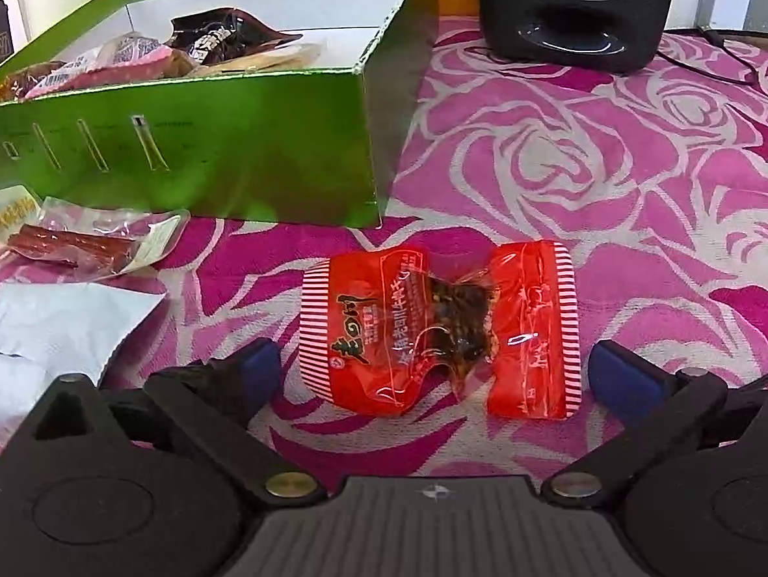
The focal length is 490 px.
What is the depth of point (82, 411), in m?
0.065
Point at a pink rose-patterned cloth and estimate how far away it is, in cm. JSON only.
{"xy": [736, 228], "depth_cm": 18.6}
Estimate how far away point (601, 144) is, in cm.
22.8
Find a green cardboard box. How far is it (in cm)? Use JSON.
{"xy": [303, 143], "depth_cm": 16.3}
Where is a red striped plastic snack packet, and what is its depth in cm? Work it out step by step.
Pixel: (378, 320)
Opposite edges: (301, 329), (577, 329)
Span in the image = 577 − 301 = 276 px
Physical span ≈ 8.4 cm
Depth = focal length × physical span ÷ span in the image = 490 × 8.4 ÷ 276 = 14.9 cm
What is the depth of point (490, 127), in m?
0.237
